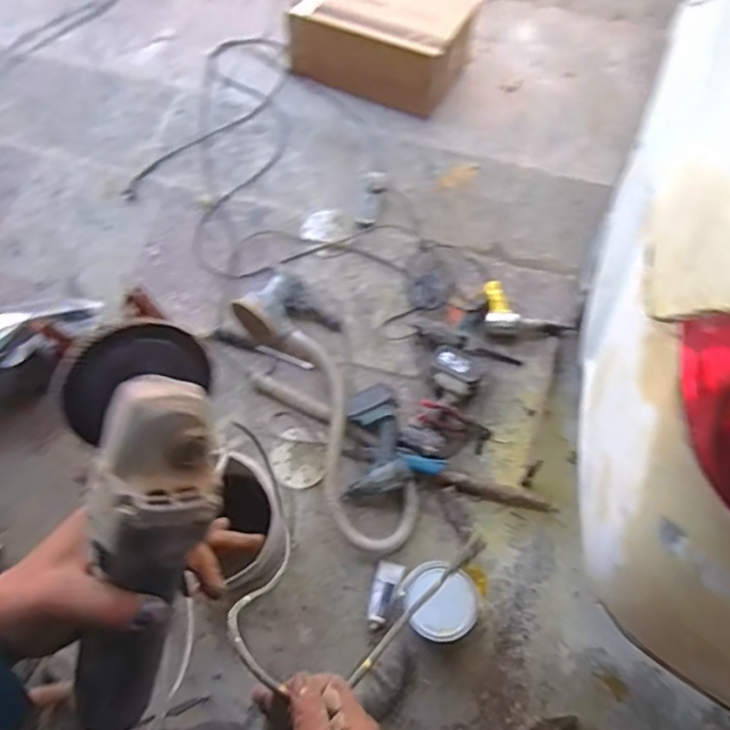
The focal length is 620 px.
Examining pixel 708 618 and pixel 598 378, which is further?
pixel 598 378

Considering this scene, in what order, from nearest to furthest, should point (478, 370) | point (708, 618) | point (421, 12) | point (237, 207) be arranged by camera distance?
point (708, 618) → point (478, 370) → point (237, 207) → point (421, 12)

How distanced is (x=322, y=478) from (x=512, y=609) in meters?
0.516

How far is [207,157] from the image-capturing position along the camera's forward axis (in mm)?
1845

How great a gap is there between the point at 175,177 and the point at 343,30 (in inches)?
24.58

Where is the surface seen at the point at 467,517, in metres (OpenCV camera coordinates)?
(0.238, 0.350, 1.405)

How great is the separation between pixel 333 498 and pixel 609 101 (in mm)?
1630

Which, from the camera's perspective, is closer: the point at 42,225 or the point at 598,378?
the point at 598,378

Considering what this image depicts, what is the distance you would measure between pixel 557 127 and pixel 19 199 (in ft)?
5.205

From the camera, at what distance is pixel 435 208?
1749mm

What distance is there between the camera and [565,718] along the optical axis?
49.14 inches

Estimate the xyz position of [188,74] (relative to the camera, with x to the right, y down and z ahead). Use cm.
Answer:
(-54.4, -90.0, 202.7)

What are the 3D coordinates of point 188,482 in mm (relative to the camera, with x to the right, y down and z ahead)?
(-105, 71, 378)

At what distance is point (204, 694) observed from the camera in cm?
129.8

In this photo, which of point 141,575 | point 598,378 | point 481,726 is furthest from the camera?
point 481,726

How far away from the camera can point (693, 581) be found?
0.660m

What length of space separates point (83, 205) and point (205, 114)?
446 mm

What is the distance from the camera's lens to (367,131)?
1.854 metres

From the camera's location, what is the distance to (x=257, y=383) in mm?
1545

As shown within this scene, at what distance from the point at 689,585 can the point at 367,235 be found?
4.049ft

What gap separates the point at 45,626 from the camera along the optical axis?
0.378 meters

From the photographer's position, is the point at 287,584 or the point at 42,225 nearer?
the point at 287,584

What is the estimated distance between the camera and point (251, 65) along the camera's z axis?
2092 mm
